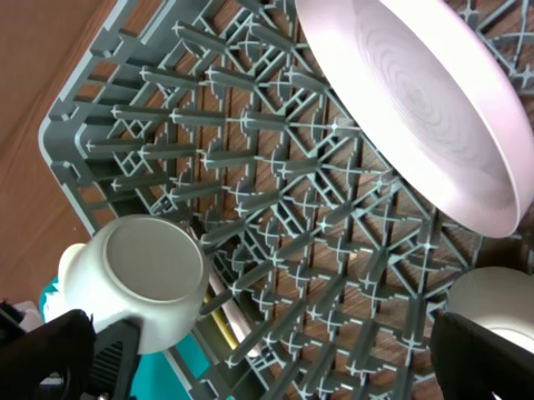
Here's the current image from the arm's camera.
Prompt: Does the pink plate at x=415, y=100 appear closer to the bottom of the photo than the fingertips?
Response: no

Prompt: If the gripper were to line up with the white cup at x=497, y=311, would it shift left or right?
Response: right

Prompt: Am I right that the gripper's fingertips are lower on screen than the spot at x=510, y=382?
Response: no

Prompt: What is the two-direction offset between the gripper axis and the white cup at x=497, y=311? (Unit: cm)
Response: 14.2 to the right, 8.1 down

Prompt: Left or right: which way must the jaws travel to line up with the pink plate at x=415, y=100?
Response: right

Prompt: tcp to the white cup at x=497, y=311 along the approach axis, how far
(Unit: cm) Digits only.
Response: 9.8

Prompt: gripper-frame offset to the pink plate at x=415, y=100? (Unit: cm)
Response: 11.6 to the right, 2.5 up, 21.1 forward

